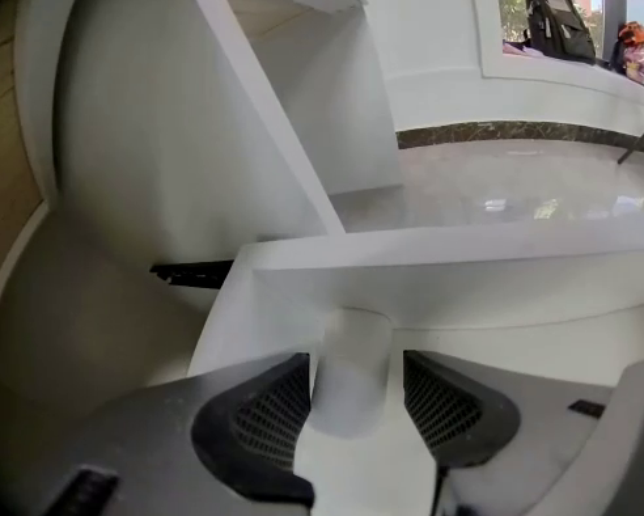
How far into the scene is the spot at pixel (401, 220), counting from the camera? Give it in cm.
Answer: 58.3 centimeters
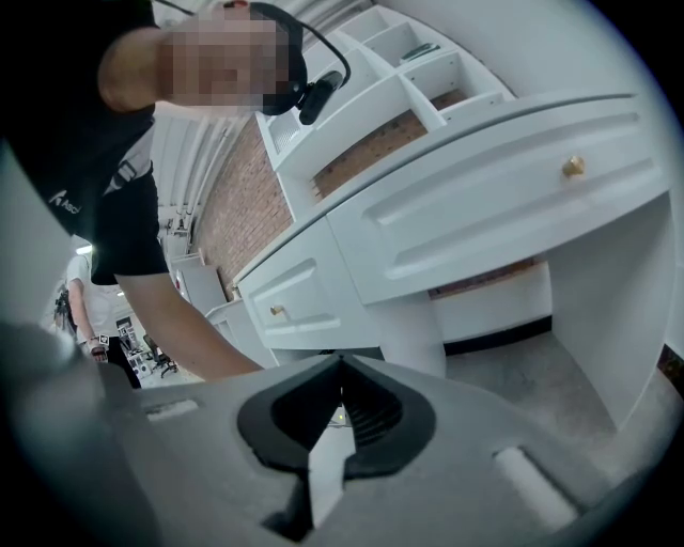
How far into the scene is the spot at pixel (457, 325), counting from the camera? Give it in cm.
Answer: 66.8 centimeters
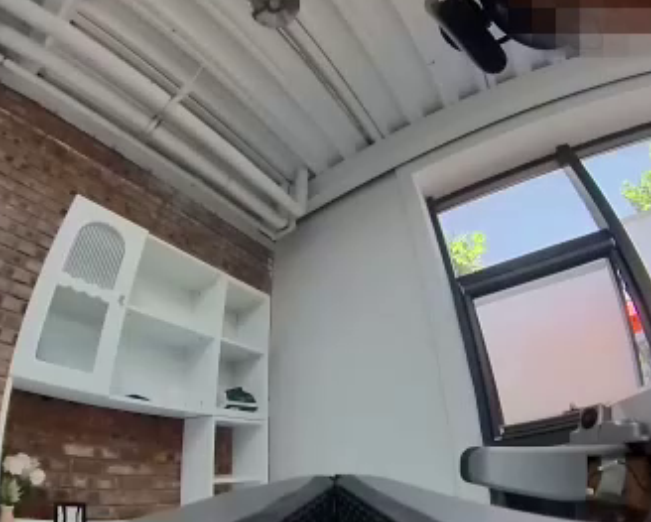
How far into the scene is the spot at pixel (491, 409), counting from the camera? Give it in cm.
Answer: 121.1 centimeters
